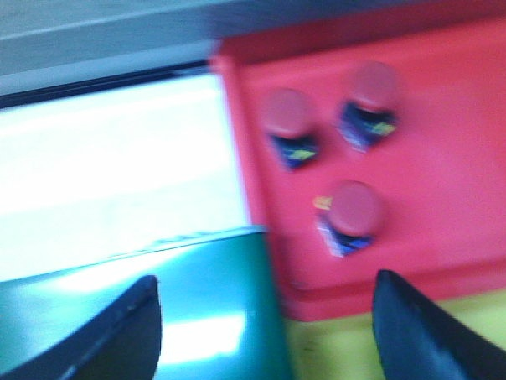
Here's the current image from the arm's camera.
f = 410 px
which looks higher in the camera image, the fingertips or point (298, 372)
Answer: In the camera image, the fingertips appear higher than point (298, 372).
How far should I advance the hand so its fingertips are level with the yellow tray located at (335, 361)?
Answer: Something like 15.2 centimeters.
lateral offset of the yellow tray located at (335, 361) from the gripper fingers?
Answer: Should be 4.9 centimeters to the right.
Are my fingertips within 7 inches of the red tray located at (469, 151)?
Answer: nope
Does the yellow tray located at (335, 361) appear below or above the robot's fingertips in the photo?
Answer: In the photo, the yellow tray located at (335, 361) is below the robot's fingertips.
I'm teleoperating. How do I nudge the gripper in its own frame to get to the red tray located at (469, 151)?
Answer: It's 17.2 centimeters to the right, 2.3 centimeters down and 25.4 centimeters forward.
